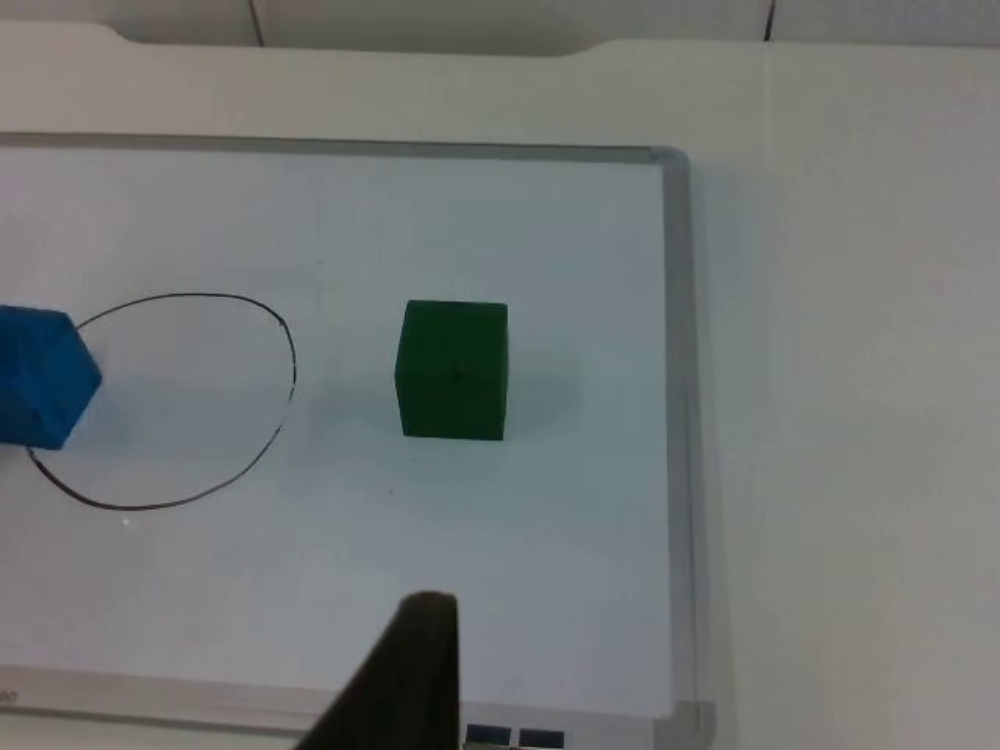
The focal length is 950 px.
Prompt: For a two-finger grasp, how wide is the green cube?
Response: 2.0 inches.

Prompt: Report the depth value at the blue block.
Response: 17.5 inches.

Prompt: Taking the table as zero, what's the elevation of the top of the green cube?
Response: 2.2 inches.

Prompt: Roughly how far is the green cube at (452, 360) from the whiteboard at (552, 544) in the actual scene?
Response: 3.7 inches.

